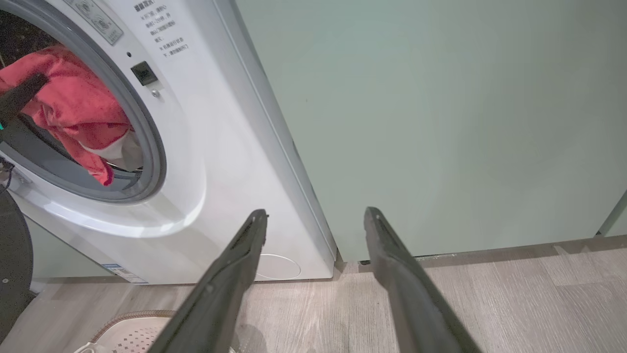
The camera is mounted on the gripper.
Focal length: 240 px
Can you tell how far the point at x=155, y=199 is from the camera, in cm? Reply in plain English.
Roughly 41.7 cm.
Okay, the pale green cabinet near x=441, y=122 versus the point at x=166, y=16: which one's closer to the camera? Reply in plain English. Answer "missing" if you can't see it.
The point at x=166, y=16 is closer.
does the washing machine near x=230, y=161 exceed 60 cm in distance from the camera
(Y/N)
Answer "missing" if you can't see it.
N.
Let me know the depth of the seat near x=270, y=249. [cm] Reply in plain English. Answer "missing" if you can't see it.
missing
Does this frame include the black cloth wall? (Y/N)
N.
